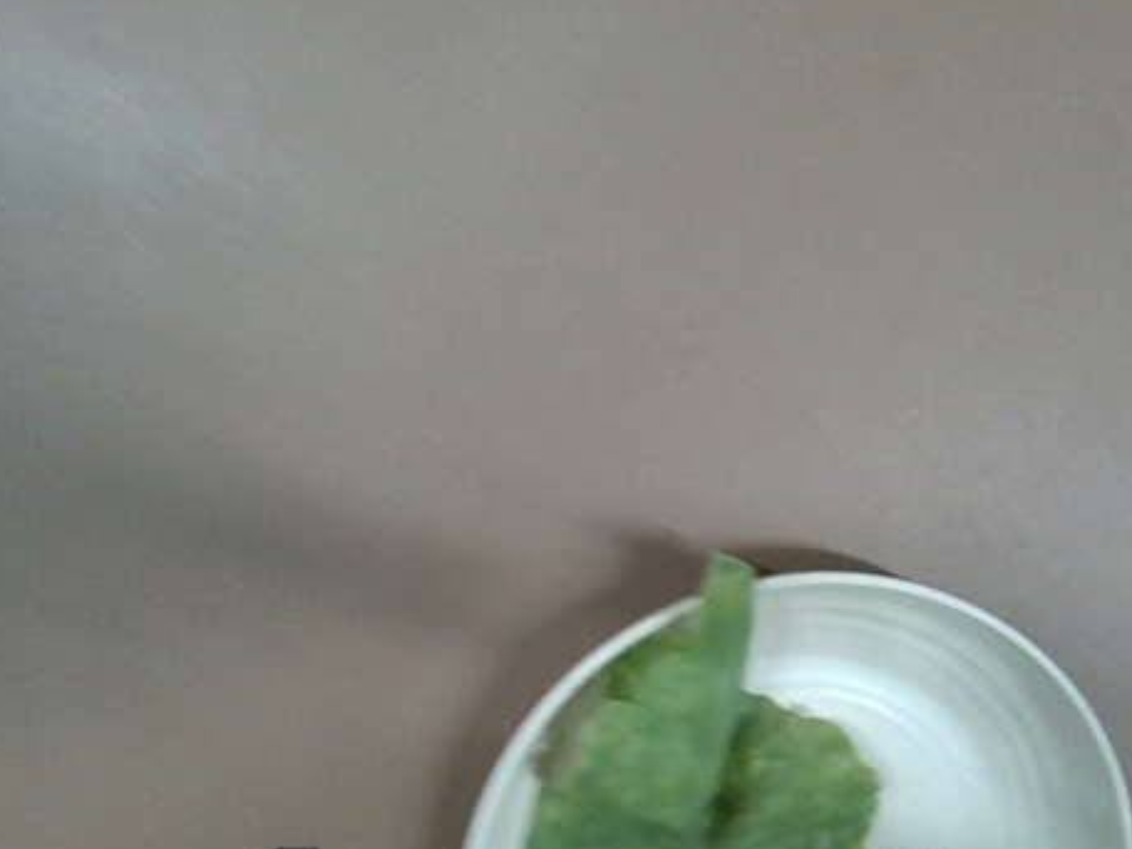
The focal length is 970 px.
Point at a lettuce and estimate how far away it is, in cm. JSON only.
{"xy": [706, 813], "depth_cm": 27.7}
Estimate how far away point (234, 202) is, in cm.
25.2
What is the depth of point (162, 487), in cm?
26.2
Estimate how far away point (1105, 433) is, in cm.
28.9
